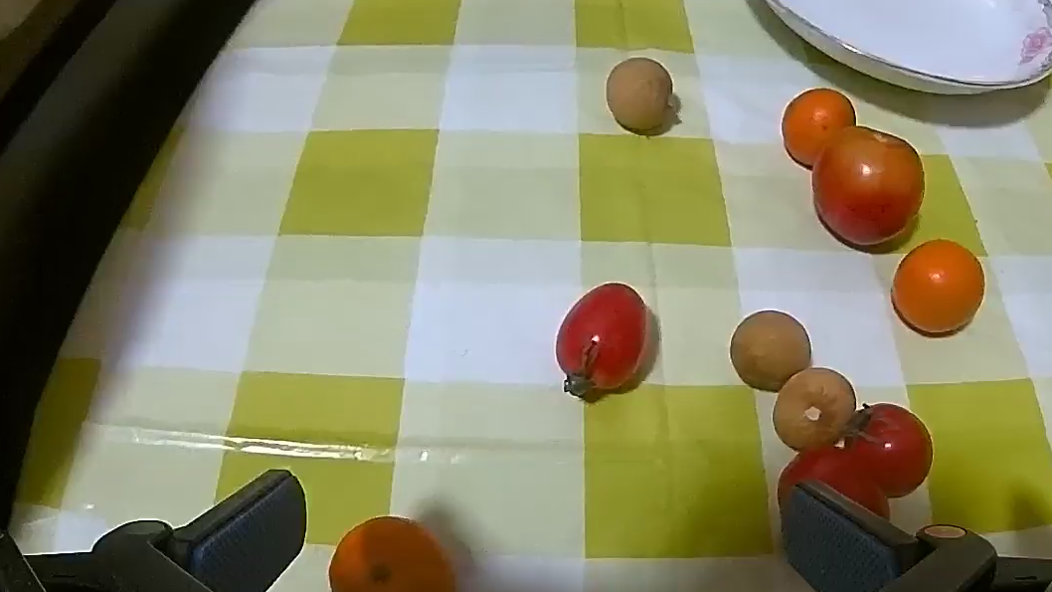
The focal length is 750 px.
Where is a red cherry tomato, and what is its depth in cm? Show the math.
Position in the image: (603, 338)
Edges: (590, 289), (616, 387)
Size in the image = sqrt((616 - 590)^2 + (387 - 289)^2) = 101 px
True size: about 3.0 cm
Distance = focal length * true size / size in the image = 750 * 3.0 / 101 = 22.3 cm
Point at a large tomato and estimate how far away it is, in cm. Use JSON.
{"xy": [868, 181], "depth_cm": 24.1}
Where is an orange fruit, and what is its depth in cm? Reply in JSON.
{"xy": [393, 581], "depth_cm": 17.2}
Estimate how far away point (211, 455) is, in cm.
21.3
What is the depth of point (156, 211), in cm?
26.4
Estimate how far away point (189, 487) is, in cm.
20.6
